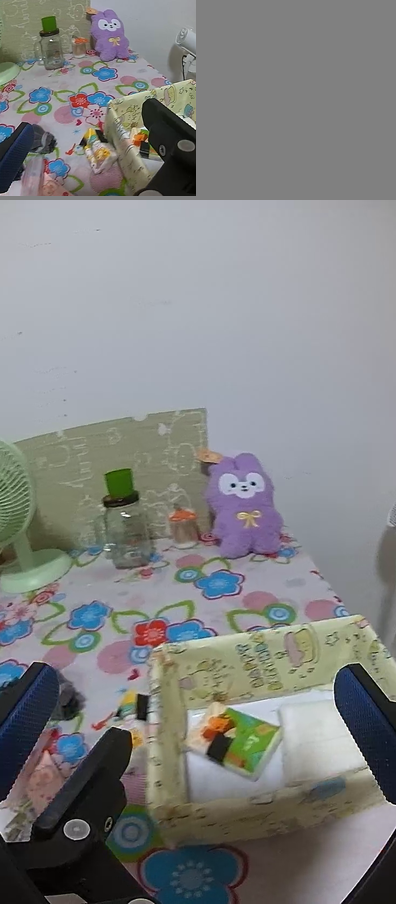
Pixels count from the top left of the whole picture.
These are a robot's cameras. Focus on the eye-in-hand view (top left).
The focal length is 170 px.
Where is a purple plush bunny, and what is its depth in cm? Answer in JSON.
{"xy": [110, 37], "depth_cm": 62.1}
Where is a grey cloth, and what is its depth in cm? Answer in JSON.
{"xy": [44, 141], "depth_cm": 27.9}
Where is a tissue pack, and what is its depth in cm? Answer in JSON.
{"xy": [98, 151], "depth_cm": 25.0}
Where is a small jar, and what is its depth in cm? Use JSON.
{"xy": [79, 47], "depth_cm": 65.0}
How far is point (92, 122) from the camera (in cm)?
36.6
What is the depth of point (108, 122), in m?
0.267
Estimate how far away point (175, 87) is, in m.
0.310
